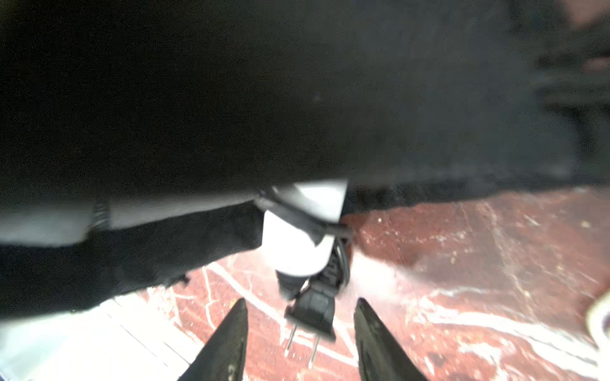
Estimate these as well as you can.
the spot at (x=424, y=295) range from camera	11.3 cm
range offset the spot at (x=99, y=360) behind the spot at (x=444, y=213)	19.0 cm
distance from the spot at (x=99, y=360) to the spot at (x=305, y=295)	36.8 cm
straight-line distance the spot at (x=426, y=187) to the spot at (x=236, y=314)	9.6 cm
